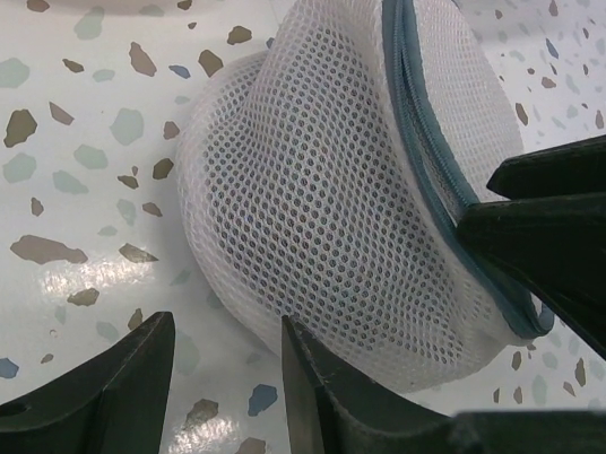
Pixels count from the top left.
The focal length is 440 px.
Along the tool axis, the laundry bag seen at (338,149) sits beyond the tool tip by 2.1 inches.
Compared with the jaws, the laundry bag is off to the right.
